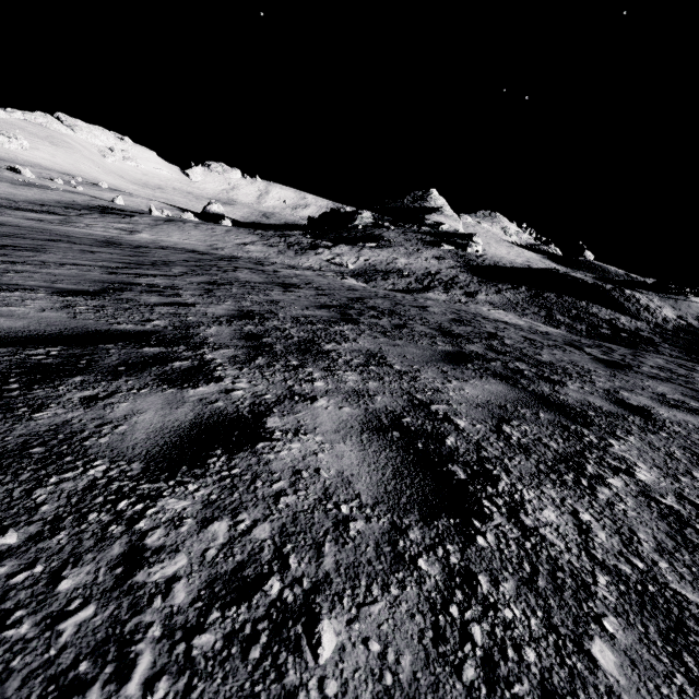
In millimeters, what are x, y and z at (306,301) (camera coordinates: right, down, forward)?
(-1038, -1143, 8406)

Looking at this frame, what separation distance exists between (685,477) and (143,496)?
9.67ft

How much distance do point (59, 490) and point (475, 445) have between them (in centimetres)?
194

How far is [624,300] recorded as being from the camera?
26.8m

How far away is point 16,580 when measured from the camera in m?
0.84

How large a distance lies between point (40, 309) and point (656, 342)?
80.7 ft

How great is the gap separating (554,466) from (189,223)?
3895 centimetres

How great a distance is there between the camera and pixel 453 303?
20266mm

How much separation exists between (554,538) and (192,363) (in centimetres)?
245

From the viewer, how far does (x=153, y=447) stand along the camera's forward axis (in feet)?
4.85

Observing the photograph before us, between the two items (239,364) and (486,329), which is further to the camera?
(486,329)

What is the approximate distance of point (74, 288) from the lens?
495 cm

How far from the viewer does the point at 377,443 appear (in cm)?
187

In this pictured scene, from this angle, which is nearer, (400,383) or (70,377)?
(70,377)

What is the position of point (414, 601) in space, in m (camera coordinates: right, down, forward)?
(0.18, 0.70, 0.97)

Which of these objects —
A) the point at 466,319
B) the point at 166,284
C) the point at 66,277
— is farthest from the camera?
the point at 466,319

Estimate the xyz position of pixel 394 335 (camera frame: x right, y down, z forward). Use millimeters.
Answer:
(751, -226, 5789)

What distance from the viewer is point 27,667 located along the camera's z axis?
0.68 m

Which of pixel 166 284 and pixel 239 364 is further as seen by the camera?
pixel 166 284

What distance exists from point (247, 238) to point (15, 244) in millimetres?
24230

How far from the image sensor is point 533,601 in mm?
1045

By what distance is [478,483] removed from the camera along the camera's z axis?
1.66 meters

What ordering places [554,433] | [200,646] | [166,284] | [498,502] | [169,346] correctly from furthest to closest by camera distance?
[166,284] > [169,346] > [554,433] > [498,502] > [200,646]
